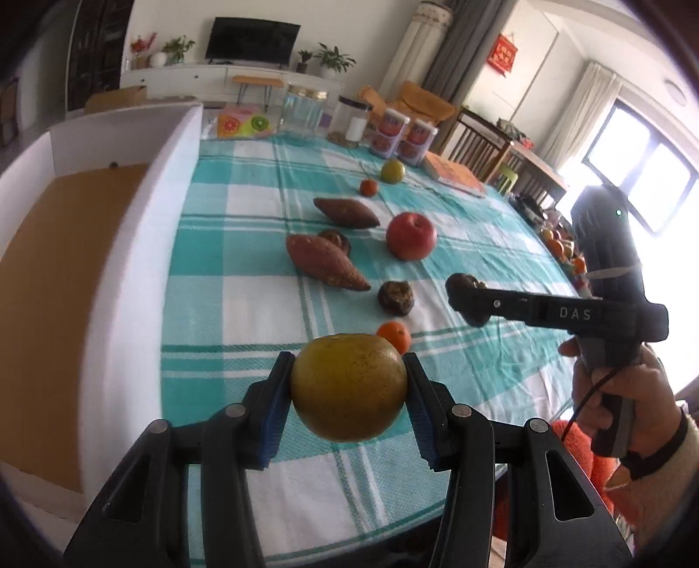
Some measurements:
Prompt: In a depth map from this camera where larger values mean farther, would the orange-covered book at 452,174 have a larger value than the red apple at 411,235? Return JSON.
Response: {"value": "yes"}

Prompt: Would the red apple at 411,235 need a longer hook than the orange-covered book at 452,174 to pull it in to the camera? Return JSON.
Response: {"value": "no"}

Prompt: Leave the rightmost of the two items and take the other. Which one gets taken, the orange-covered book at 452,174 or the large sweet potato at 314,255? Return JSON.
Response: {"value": "the large sweet potato"}

